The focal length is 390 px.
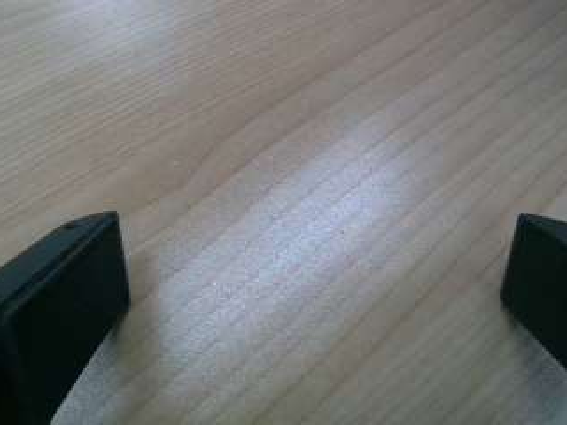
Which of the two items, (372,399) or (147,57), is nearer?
(372,399)

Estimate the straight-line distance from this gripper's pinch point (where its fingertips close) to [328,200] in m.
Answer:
0.013

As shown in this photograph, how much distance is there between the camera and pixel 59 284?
0.216ft

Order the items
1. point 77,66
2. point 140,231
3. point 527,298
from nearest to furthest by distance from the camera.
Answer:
1. point 527,298
2. point 140,231
3. point 77,66

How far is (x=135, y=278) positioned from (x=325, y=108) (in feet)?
0.266

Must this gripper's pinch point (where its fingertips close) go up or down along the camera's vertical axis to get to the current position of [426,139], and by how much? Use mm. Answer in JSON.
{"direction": "up", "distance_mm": 32}

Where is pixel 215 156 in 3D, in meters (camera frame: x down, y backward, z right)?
(-0.018, -0.123, -0.022)

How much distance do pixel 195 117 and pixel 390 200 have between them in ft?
0.228

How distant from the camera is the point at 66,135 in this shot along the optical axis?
0.126 m

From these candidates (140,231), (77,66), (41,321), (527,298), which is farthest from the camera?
(77,66)

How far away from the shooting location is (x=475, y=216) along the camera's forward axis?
11.4 cm

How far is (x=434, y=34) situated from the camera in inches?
5.75

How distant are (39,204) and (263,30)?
9.9 centimetres

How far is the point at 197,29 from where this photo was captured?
147 millimetres

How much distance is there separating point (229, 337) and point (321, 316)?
0.082 feet

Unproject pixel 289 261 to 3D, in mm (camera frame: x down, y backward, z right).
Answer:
(14, -109, 2)

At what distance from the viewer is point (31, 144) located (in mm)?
125

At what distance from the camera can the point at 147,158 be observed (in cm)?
12.3

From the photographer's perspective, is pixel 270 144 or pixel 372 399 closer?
pixel 372 399

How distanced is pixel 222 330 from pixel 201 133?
0.064 m

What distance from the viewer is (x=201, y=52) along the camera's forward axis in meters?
0.142

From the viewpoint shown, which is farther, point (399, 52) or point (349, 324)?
point (399, 52)

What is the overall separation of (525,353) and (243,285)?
0.075 meters

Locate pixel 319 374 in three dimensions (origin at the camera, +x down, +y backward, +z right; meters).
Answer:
(0.041, -0.097, 0.009)

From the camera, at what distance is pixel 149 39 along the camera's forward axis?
0.475 ft

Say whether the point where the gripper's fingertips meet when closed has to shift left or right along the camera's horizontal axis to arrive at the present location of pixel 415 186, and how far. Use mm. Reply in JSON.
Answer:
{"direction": "right", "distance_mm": 32}

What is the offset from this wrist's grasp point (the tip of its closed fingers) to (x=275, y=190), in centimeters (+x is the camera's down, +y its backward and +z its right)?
(-1.4, -0.5, -1.1)
